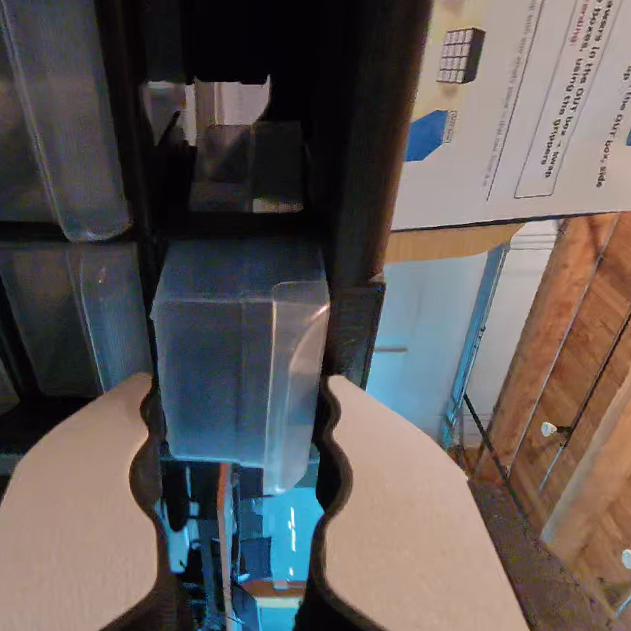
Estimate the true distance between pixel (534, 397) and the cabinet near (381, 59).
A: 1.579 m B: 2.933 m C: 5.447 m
C: 5.447 m
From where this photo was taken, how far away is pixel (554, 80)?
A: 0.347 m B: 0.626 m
A: 0.347 m
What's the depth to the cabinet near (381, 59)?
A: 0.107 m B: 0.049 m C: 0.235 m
A: 0.107 m
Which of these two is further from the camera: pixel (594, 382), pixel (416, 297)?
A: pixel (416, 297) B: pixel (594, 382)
A: pixel (416, 297)
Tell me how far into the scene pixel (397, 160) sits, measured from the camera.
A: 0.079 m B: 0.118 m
B: 0.118 m
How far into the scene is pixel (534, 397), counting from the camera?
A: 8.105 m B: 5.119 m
B: 5.119 m
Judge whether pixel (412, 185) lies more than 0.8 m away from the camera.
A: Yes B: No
B: No
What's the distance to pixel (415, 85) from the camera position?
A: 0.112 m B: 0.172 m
A: 0.112 m
